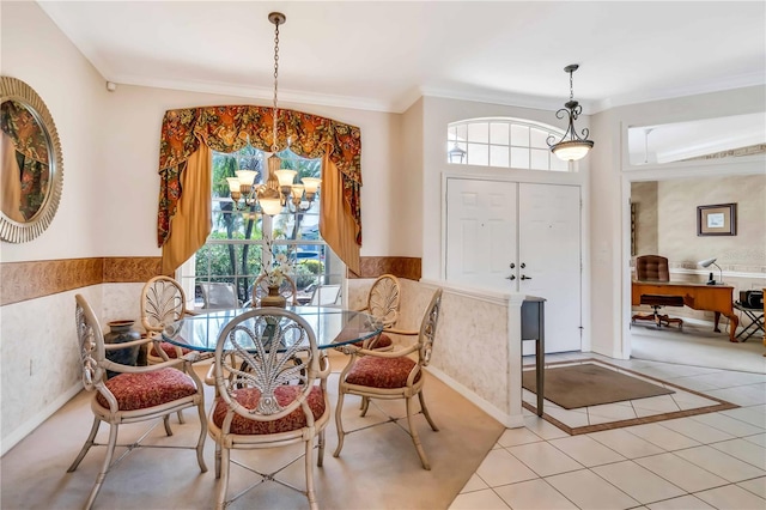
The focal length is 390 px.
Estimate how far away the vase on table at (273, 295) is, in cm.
256.6
